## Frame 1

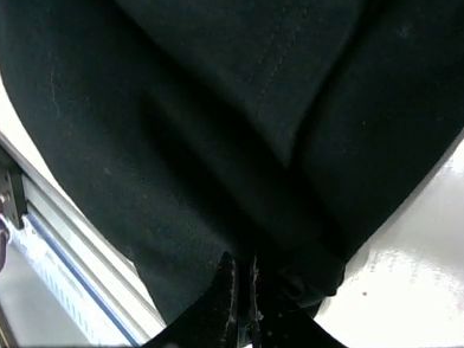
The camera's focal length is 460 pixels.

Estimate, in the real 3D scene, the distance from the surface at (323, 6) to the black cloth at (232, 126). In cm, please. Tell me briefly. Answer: About 5.1 cm.
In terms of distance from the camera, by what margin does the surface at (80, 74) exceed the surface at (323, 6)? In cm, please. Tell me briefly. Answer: Close to 5.2 cm.
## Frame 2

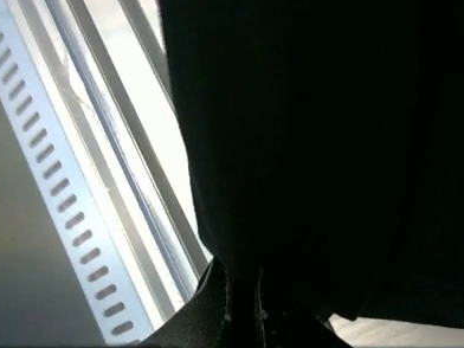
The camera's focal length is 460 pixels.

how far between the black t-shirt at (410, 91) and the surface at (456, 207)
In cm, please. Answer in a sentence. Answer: They're about 4.6 cm apart.
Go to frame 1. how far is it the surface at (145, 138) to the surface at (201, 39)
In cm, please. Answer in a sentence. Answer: That's roughly 3.8 cm.
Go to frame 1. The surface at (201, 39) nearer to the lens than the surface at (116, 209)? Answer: yes
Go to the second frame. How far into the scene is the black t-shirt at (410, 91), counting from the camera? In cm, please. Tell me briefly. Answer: 16.6 cm or so.
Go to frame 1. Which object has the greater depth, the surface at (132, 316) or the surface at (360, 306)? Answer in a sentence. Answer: It would be the surface at (132, 316).
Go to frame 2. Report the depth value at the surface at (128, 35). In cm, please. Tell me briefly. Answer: Looks like 23.8 cm.
